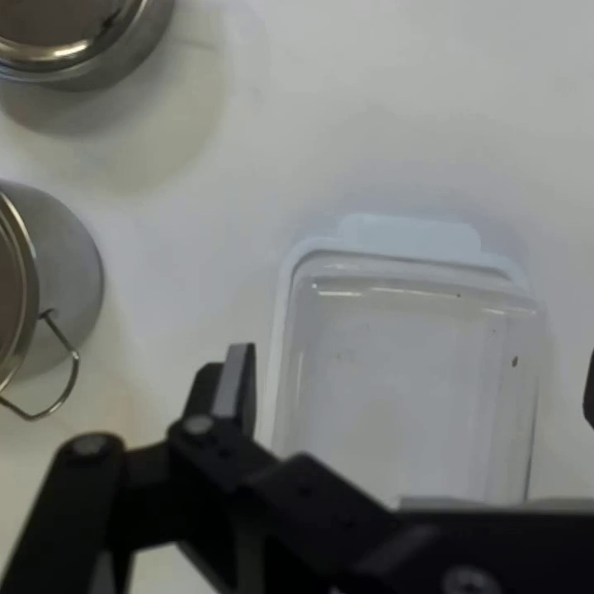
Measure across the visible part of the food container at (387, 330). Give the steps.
True size: about 12.4 cm
Opposite edges: (270, 344), (543, 379)
Apparent size = sqrt((543 - 270)^2 + (379 - 344)^2) = 275 px
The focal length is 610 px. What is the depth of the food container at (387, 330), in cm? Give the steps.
Depth = focal length * true size / apparent size = 610 * 12.4 / 275 = 27.5 cm
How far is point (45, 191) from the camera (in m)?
0.29
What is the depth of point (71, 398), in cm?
29.2
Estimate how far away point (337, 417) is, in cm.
27.7
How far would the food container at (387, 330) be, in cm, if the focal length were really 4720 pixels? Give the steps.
Depth = focal length * true size / apparent size = 4720 * 12.4 / 275 = 212.8 cm
